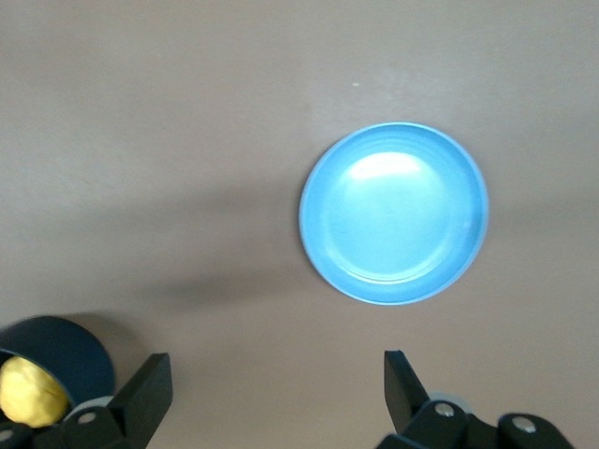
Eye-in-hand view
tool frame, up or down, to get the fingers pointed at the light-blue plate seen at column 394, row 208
Up
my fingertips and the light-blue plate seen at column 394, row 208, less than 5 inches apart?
No
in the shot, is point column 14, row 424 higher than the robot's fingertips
No
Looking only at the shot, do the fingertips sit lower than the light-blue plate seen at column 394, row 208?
Yes
